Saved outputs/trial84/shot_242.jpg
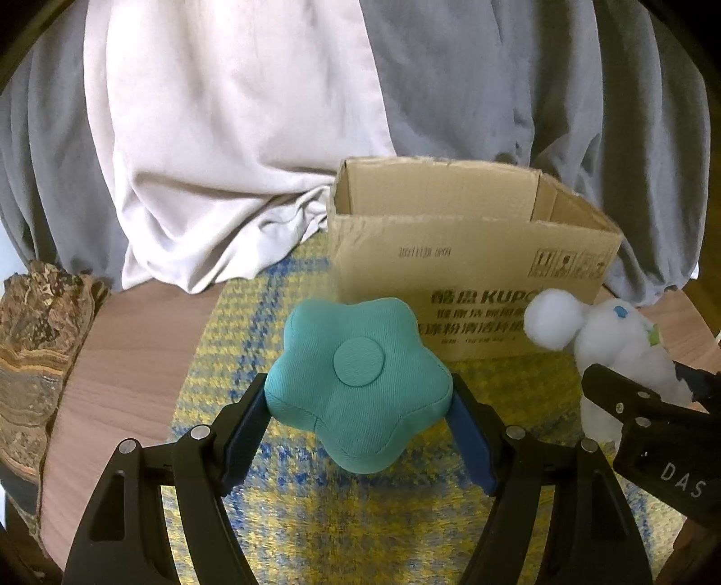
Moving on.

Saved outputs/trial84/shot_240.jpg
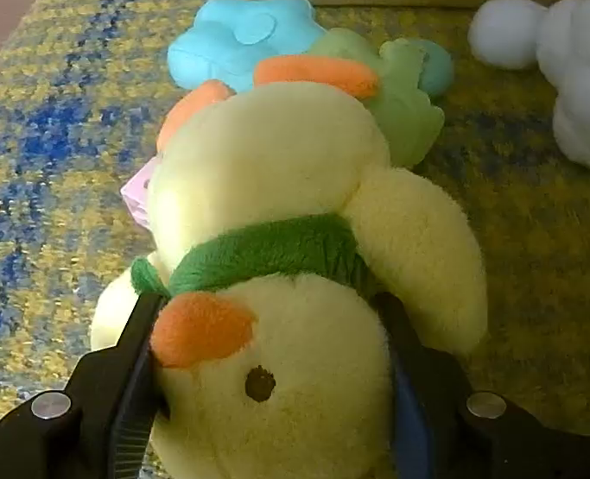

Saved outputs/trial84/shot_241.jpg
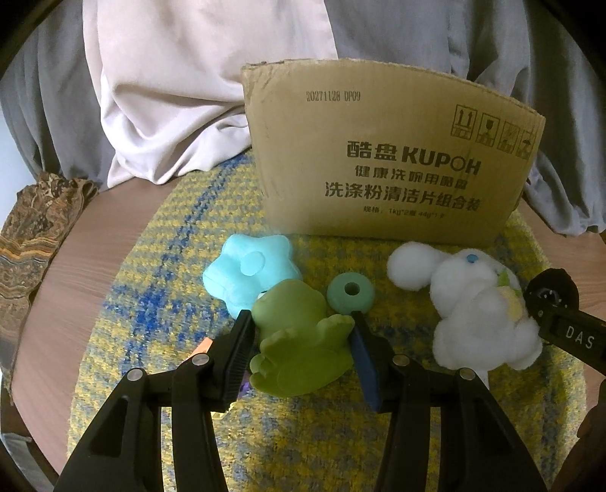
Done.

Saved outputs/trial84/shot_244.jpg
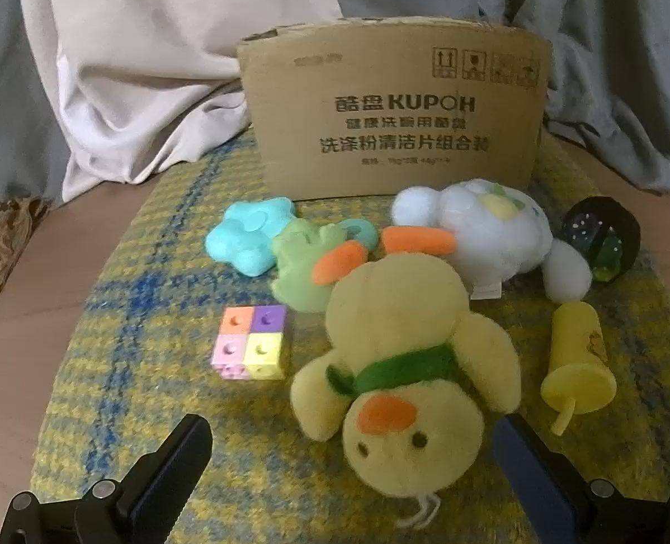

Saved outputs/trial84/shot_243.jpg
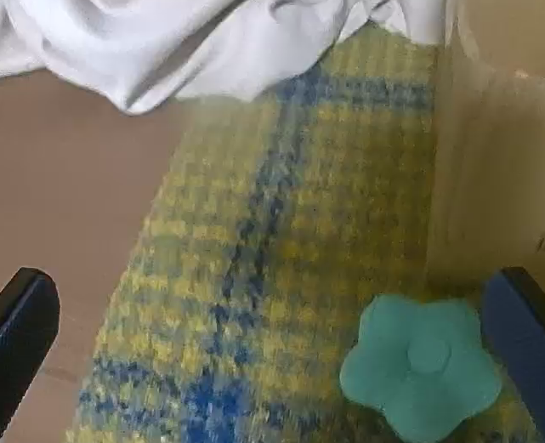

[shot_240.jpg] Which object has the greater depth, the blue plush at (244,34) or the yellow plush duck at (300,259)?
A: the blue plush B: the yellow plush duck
A
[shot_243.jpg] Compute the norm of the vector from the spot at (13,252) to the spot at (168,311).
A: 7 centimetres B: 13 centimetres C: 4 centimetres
B
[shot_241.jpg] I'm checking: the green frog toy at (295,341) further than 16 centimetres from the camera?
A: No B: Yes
A
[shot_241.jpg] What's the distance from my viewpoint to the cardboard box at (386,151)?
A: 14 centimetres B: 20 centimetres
A
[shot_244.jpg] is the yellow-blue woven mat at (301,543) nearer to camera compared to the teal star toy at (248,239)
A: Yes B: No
A
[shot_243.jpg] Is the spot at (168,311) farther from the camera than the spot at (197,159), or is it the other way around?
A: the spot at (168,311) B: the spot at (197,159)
B
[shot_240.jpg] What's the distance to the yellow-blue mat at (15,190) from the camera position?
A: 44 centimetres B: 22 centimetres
B
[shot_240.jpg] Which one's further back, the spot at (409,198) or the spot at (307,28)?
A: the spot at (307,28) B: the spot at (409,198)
A
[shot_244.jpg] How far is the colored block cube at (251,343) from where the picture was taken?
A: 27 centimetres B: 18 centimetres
B
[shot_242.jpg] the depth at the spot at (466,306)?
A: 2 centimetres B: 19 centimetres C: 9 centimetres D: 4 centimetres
B
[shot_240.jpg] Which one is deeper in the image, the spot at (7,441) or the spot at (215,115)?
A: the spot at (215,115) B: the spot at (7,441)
A
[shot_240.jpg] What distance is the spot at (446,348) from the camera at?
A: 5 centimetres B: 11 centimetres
B
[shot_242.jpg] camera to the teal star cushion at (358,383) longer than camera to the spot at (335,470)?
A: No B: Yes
A
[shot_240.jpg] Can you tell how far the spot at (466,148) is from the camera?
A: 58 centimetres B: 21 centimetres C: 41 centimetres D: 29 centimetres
B
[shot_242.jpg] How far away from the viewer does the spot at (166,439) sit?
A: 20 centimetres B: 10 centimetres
A
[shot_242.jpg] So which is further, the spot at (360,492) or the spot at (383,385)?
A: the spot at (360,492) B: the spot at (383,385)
A
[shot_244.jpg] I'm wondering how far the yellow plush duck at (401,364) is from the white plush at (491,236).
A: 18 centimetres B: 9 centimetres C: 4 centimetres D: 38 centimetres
B
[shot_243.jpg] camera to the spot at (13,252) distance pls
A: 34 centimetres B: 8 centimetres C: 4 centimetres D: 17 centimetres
A
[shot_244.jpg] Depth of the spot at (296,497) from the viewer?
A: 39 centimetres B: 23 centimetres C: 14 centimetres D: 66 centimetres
C
